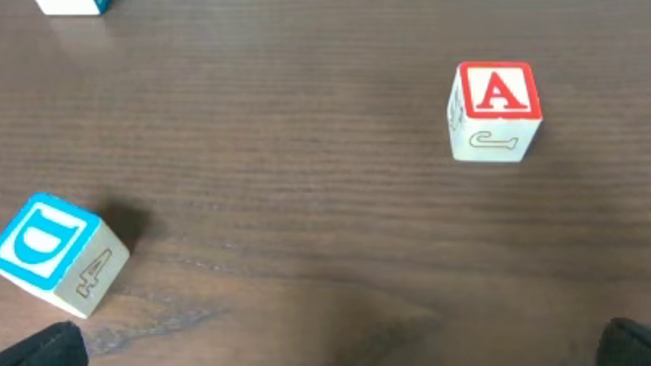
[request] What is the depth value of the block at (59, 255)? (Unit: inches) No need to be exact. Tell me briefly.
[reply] From the lens, the block at (59, 255) is about 7 inches away.
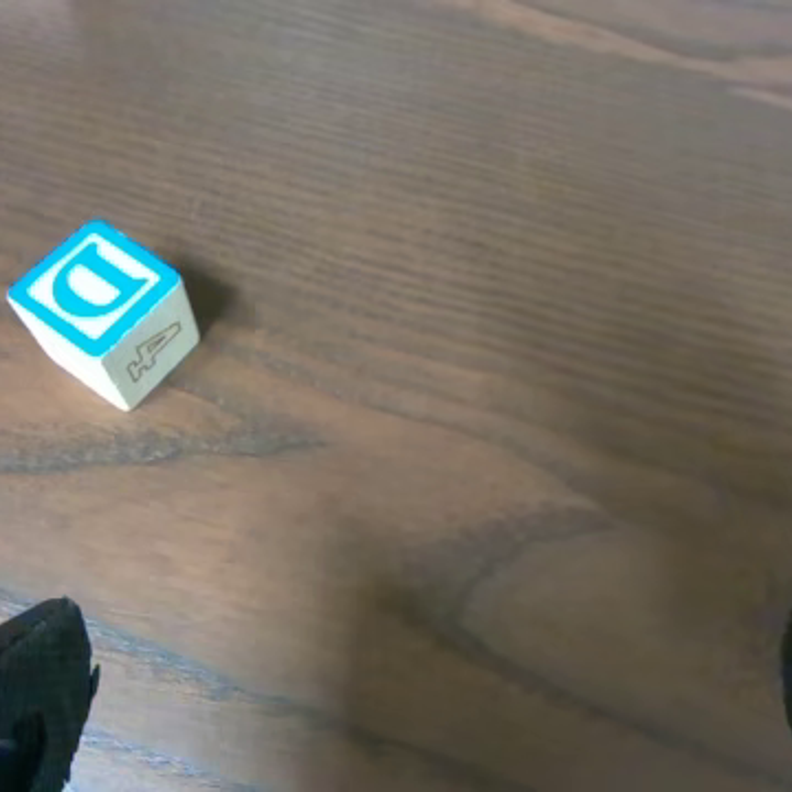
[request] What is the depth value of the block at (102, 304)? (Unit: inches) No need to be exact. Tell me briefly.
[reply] From the lens, the block at (102, 304) is about 7 inches away.
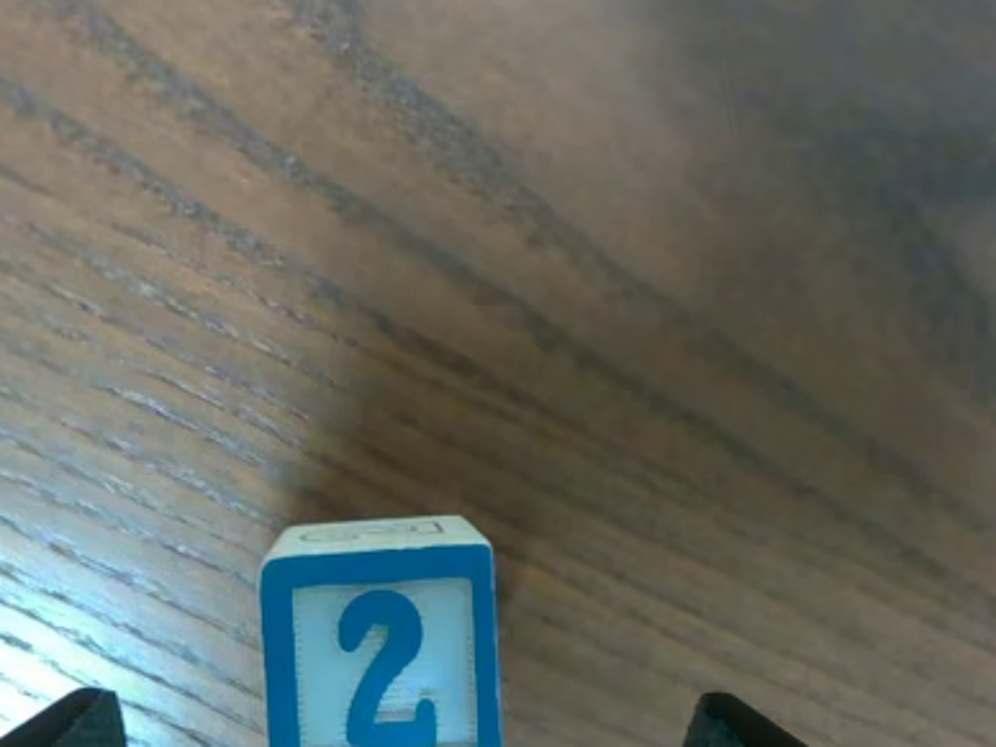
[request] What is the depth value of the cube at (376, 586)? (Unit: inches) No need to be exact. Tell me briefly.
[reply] From the lens, the cube at (376, 586) is about 4 inches away.
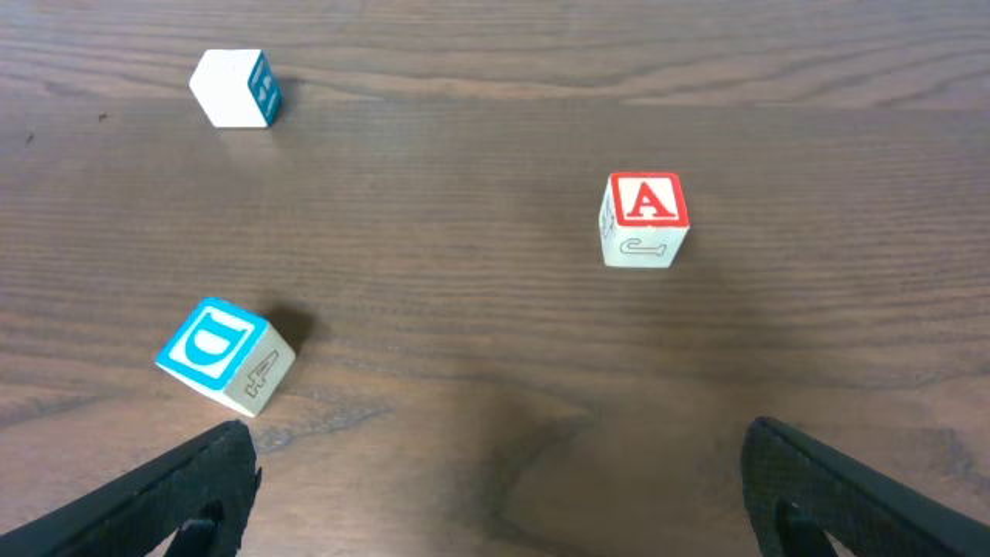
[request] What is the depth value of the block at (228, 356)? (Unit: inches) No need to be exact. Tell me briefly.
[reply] From the lens, the block at (228, 356) is about 7 inches away.
